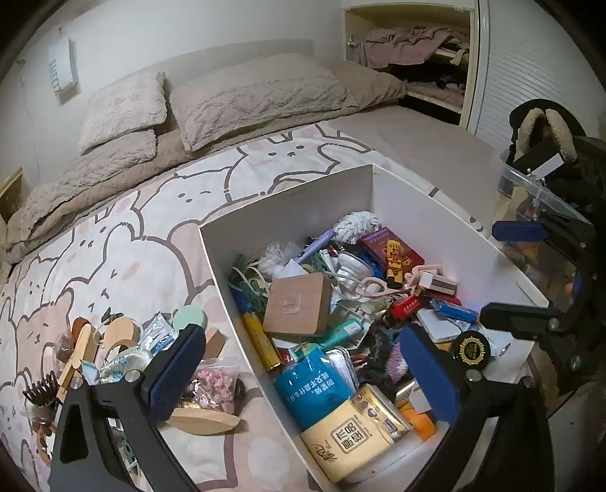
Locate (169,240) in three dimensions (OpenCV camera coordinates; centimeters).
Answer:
(-25.8, -3.7, 40.7)

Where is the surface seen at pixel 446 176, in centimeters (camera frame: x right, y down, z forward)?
(37.6, -21.5, 48.7)

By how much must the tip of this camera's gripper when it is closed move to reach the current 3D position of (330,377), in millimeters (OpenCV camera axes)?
(27, 73, 61)

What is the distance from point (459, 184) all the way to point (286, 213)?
0.47m

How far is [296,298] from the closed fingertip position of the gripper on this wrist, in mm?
110

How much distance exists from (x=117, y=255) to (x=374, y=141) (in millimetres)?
745

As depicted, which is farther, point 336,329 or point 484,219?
point 484,219

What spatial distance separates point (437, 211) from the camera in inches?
9.85

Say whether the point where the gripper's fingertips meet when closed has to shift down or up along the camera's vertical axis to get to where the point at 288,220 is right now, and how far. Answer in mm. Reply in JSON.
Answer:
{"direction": "up", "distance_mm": 88}

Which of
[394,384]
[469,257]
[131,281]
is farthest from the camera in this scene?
[131,281]

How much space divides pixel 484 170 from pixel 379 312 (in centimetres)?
64.5

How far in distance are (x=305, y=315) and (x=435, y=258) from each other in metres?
0.20

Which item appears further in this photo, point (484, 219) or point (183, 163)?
point (183, 163)

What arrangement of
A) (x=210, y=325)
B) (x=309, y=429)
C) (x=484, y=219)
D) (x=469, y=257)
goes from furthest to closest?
(x=484, y=219) → (x=210, y=325) → (x=469, y=257) → (x=309, y=429)

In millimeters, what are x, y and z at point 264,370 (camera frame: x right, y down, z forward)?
(-36, 108, 208)

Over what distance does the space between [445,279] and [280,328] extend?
207mm

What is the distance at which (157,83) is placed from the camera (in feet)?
1.99

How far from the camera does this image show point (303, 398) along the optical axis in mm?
188

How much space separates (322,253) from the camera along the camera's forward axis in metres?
0.31

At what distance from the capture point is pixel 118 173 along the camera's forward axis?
1.842ft

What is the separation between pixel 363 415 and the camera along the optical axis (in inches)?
5.50

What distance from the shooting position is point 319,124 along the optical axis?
2.329 ft

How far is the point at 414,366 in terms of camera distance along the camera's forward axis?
0.09m

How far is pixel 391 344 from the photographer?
0.678ft

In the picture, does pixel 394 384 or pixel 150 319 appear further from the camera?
pixel 150 319

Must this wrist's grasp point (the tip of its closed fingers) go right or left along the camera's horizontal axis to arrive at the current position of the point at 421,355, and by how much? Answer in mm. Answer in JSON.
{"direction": "right", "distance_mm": 52}

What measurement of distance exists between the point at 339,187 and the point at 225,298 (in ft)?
0.73
